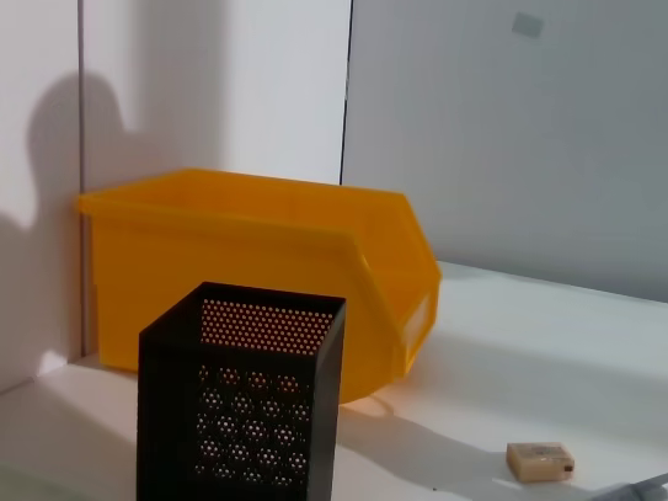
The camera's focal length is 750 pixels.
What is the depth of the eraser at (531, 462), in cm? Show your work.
Actual size ≈ 3.6 cm
Opposite edges: (507, 462), (573, 462)
Size in the image = 573 - 507 = 66 px
Distance = focal length · actual size / size in the image = 750 · 3.6 / 66 = 40.9 cm
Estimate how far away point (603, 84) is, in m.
0.784
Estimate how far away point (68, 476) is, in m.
0.386
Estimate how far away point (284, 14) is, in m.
0.720
